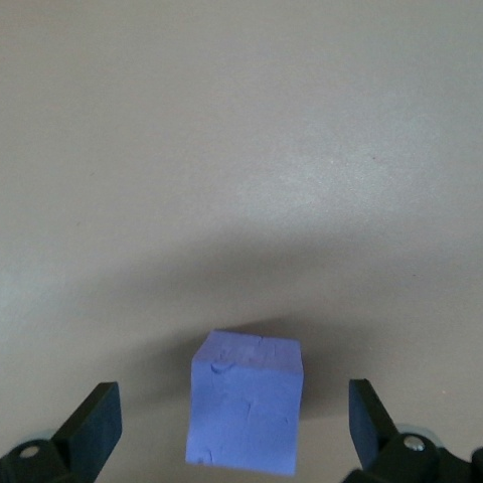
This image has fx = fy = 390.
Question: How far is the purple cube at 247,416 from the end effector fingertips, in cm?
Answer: 7.0

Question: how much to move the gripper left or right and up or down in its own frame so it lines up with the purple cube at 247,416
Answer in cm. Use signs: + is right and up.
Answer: 0.3, -4.6

